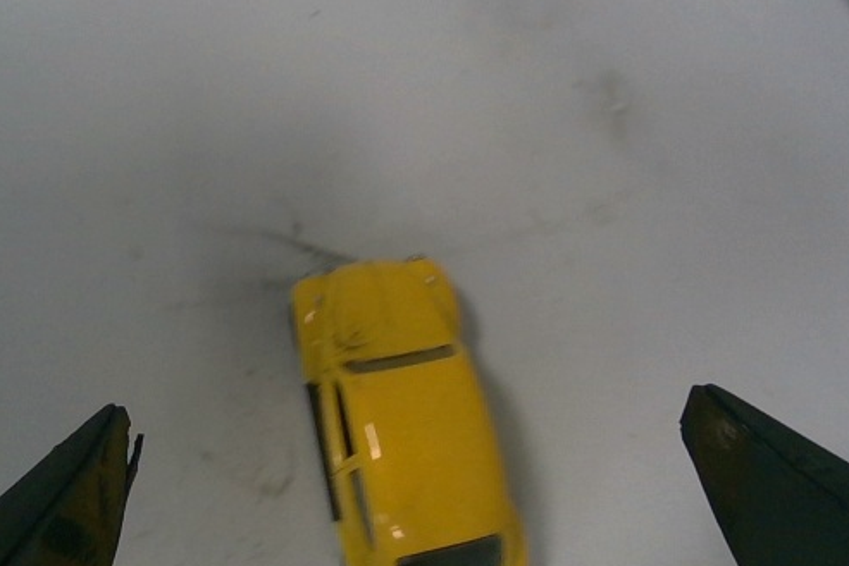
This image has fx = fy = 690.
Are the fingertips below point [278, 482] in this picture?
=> no
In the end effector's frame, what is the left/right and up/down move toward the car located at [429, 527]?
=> 0.016 m right; 0.064 m down
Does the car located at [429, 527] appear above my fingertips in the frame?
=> no
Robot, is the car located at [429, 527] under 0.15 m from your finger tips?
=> yes
